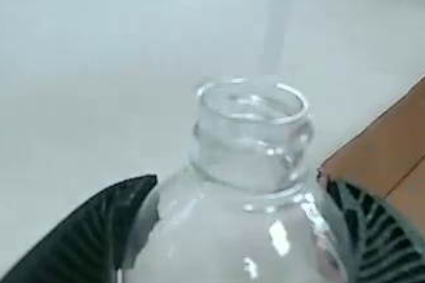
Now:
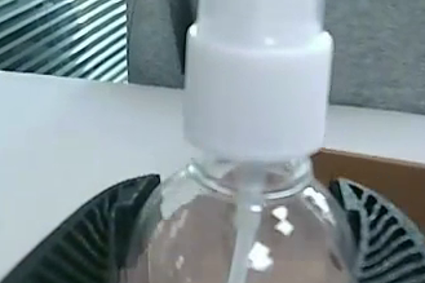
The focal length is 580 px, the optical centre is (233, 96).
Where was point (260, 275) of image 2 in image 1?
moved
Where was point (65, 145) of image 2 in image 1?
[276, 17]
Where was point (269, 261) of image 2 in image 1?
moved
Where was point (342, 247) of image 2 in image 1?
on the gripper
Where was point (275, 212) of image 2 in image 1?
moved
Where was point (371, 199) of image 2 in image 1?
on the gripper
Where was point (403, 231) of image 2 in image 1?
on the gripper
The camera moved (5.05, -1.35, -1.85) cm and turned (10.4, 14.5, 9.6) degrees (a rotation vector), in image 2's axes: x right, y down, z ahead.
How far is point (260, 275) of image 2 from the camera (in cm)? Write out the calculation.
Match in image 1: it moved, so can't triangulate
Estimated depth ≈ 9.8 cm
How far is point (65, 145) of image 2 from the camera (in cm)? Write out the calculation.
Match in image 1: (276, 17)
Lens distortion: small
Without the rotation = (276, 17) rotated by (-10.4, -14.5, -9.6) degrees = (123, 129)
Disparity in x = 123 - 65 = 58 px
Pixels from centre = 123 - 233 = -110 px
Depth = (focal length × move right - pixels from centre × move ahead) / disparity = (580 × 5.05 - (-110) × (-1.85)) / 58 = (2929 - 203.5) / 58 = 2725.5 / 58 = 47.0 cm
